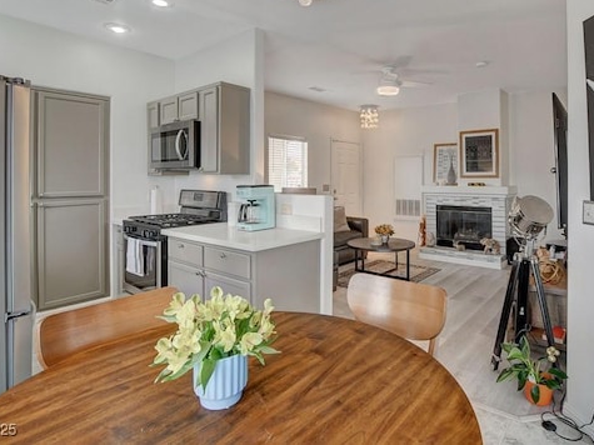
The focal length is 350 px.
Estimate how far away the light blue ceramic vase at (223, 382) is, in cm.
84.0
